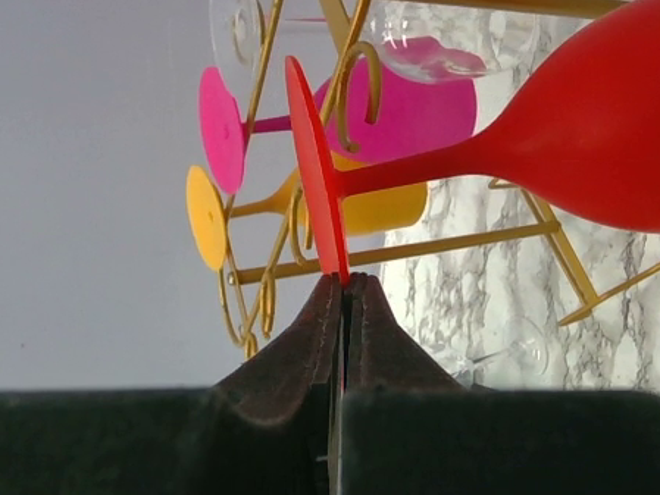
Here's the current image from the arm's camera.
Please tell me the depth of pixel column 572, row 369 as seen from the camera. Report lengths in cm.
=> About 57.5 cm
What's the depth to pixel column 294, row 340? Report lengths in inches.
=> About 3.9 in
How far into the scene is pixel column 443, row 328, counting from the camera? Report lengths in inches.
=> About 30.8 in
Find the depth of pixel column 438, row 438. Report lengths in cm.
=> About 3.2 cm
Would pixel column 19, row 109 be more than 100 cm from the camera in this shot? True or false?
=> False
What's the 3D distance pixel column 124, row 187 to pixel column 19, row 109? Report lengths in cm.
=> About 13.5 cm
